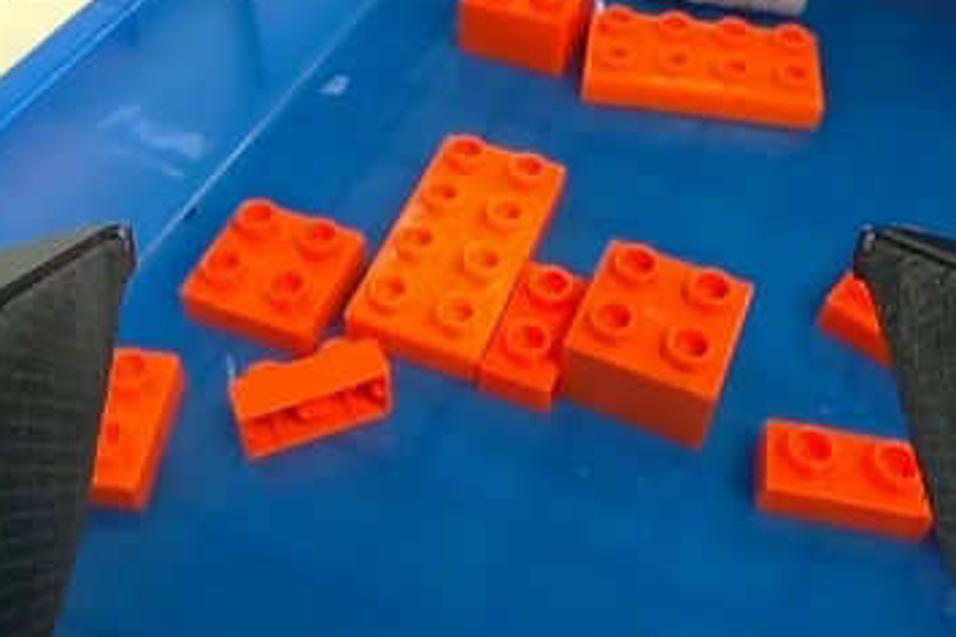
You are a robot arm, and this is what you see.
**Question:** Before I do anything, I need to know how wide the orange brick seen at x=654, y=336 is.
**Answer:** 2.9 cm wide.

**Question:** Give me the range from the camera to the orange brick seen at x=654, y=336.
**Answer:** Looks like 20.4 cm.

